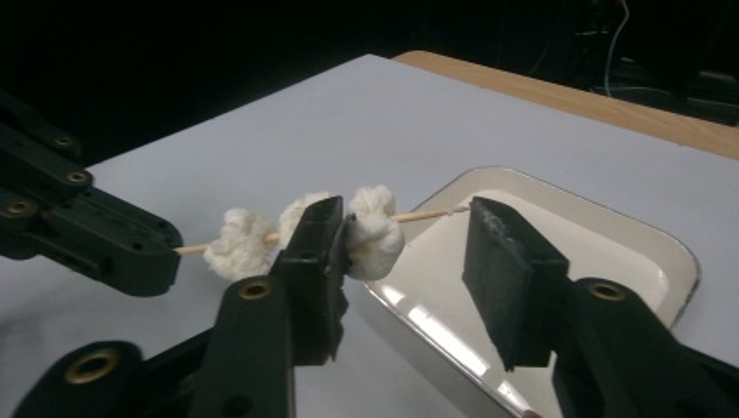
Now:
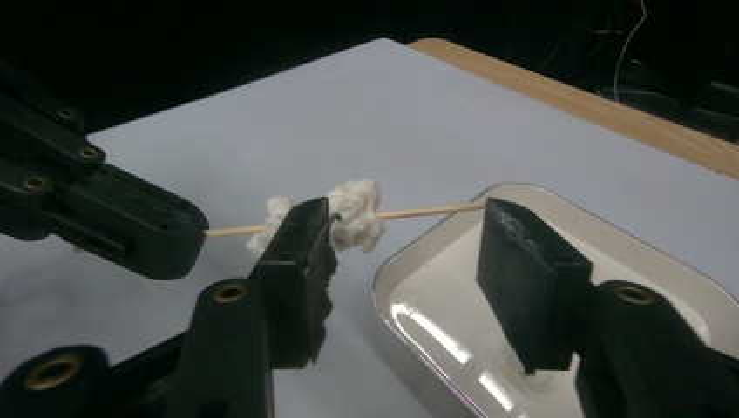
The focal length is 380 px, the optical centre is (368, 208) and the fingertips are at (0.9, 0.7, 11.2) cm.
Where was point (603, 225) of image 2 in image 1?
[574, 198]
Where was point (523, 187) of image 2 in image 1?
[495, 169]
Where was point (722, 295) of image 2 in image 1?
[684, 253]
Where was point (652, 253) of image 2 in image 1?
[627, 221]
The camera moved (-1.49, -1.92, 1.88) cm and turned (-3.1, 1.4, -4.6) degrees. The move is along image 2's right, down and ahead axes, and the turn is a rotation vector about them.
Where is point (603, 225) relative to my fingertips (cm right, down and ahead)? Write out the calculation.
Match in image 1: (574, 198)
Lens distortion: small
With the camera's turn undone = (574, 198) rotated by (3.1, -1.4, 4.6) degrees = (563, 194)
Shift in x = 563 - 603 = -40 px
Pixels from centre = 563 - 368 = 195 px
Depth = (focal length * move right - pixels from centre * move ahead) / shift = (380 * (-1.49) - 195 * 1.88) / (-40) = (-566.2 - 366.6) / (-40) = -932.8 / (-40) = 23.3 cm
Right of the camera = (x - centre x) * depth / focal length = (603 - 368) * 23.3 / 380 = 14.4 cm
Down from the camera = (y - centre y) * depth / focal length = (225 - 208) * 23.3 / 380 = 1.0 cm
Offset = (right, down, depth) - fingertips = (14.4, 1.0, 23.3) - (0.9, 0.7, 11.2) = (13.5, 0.3, 12.1) cm
Between the fingers? no
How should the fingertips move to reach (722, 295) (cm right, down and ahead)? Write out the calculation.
Match in image 1: (684, 253)
Lens distortion: small
With the camera's turn undone = (684, 253) rotated by (3.1, -1.4, 4.6) degrees = (663, 256)
Shift in x = 663 - 722 = -59 px
Pixels from centre = 663 - 368 = 295 px
Depth = (focal length * move right - pixels from centre * move ahead) / shift = (380 * (-1.49) - 295 * 1.88) / (-59) = (-566.2 - 554.6) / (-59) = -1120.8 / (-59) = 19.0 cm
Right of the camera = (x - centre x) * depth / focal length = (722 - 368) * 19.0 / 380 = 17.7 cm
Down from the camera = (y - centre y) * depth / focal length = (295 - 208) * 19.0 / 380 = 4.3 cm
Offset = (right, down, depth) - fingertips = (17.7, 4.3, 19.0) - (0.9, 0.7, 11.2) = (16.8, 3.6, 7.8) cm
Between the fingers? no
